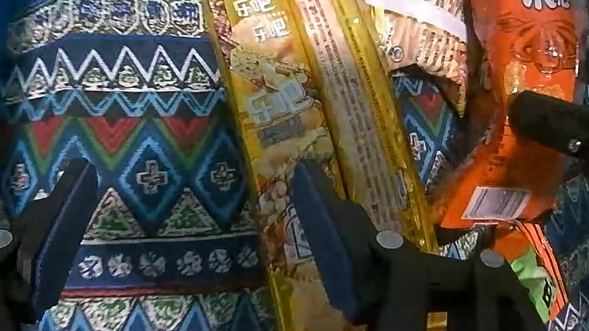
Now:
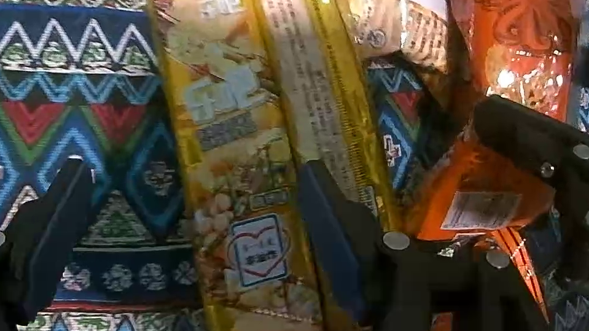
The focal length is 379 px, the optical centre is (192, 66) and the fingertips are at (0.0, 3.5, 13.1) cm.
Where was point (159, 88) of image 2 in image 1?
[220, 101]
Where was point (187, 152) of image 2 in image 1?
[250, 149]
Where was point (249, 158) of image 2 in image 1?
[300, 152]
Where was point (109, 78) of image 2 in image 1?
[177, 95]
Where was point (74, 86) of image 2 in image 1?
[147, 102]
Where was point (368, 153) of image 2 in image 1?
[396, 143]
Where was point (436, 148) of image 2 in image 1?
[458, 145]
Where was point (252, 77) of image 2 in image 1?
[299, 87]
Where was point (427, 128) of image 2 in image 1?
[448, 126]
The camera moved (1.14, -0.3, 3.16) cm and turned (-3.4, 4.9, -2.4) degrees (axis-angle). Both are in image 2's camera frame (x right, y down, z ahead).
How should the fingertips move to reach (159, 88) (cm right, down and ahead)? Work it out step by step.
Match in image 1: (220, 101)
Lens distortion: small
Without the rotation = (220, 101) rotated by (3.4, -4.9, 2.4) degrees = (186, 79)
Parallax in x = 186 - 159 = 27 px
Pixels from centre = 186 - 192 = -6 px
Depth = (focal length × move right - pixels from centre × move ahead) / parallax = (379 × 1.14 - (-6) × 3.16) / 27 = (432.06 - (-18.96)) / 27 = 451.02 / 27 = 16.7 cm
Right of the camera = (x - centre x) × depth / focal length = (159 - 192) × 16.7 / 379 = -1.5 cm
Down from the camera = (y - centre y) × depth / focal length = (88 - 66) × 16.7 / 379 = 1.0 cm
From the fingertips = (right, down, depth) - fingertips = (-1.5, 1.0, 16.7) - (0.0, 3.5, 13.1) = (-1.5, -2.5, 3.6) cm
Between the fingers? no
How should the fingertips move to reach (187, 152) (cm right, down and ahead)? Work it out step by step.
Match in image 1: (250, 149)
Lens distortion: too large to triangulate
Depth by eye ≈ 12.8 cm
Right of the camera = (x - centre x) × depth / focal length = (187 - 192) × 12.8 / 379 = -0.2 cm
Down from the camera = (y - centre y) × depth / focal length = (152 - 66) × 12.8 / 379 = 2.9 cm
From the fingertips = (right, down, depth) - fingertips = (-0.2, 2.9, 12.8) - (0.0, 3.5, 13.1) = (-0.2, -0.6, -0.3) cm
Between the fingers? yes
